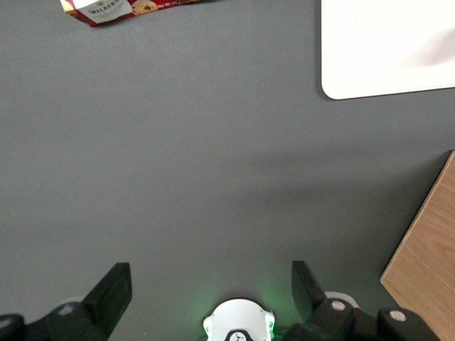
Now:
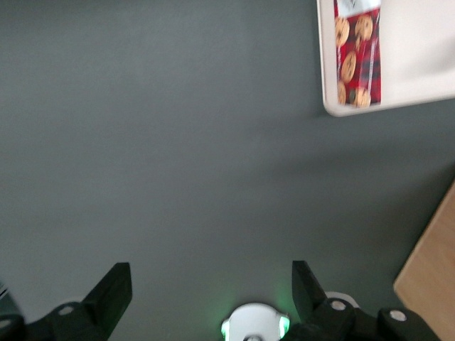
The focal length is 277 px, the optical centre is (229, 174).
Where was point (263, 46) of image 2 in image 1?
[267, 23]
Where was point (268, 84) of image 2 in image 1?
[269, 62]
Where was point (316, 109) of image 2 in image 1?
[314, 90]
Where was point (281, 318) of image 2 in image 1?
[266, 315]
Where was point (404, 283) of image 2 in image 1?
[391, 275]
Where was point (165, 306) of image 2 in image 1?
[143, 299]
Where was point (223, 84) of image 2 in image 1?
[224, 58]
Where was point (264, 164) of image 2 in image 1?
[260, 145]
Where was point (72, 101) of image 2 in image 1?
[61, 64]
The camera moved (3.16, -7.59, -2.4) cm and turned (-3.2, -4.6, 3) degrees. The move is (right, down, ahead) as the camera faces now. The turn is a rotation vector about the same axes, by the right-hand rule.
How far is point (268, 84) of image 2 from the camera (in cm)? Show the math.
Match in image 1: (269, 62)
Lens distortion: small
Without the rotation = (269, 62) rotated by (3.2, 4.6, -3) degrees = (287, 39)
Parallax in y = 39 - 84 = -45 px
Pixels from centre = 39 - 174 = -135 px
Depth = (focal length * move down - pixels from centre * move ahead) / parallax = (277 * (-7.59) - (-135) * (-2.4)) / (-45) = (-2102.43 - 324) / (-45) = -2426.43 / (-45) = 53.9 cm
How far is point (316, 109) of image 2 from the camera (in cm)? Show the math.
Match in image 1: (314, 90)
Lens distortion: small
Without the rotation = (314, 90) rotated by (3.2, 4.6, -3) degrees = (336, 65)
Parallax in y = 65 - 109 = -44 px
Pixels from centre = 65 - 174 = -109 px
Depth = (focal length * move down - pixels from centre * move ahead) / parallax = (277 * (-7.59) - (-109) * (-2.4)) / (-44) = (-2102.43 - 261.6) / (-44) = -2364.03 / (-44) = 53.7 cm
